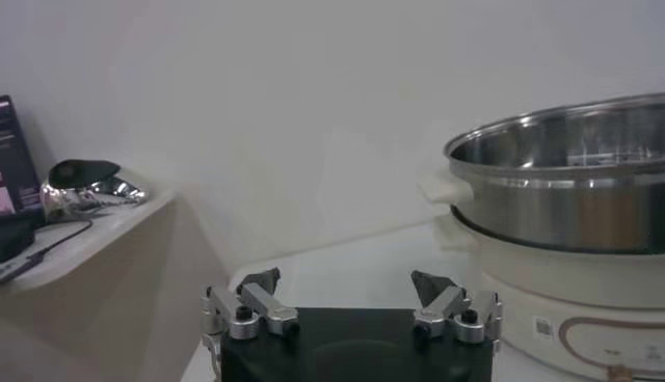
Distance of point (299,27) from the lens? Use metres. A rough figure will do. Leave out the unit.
0.63
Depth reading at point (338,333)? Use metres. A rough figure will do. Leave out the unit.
0.15
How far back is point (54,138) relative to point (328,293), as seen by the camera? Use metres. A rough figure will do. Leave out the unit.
0.10
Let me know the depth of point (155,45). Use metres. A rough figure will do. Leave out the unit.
0.64
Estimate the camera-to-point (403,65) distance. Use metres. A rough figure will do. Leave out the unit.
0.65
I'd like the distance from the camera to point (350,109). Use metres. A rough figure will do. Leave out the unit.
0.68
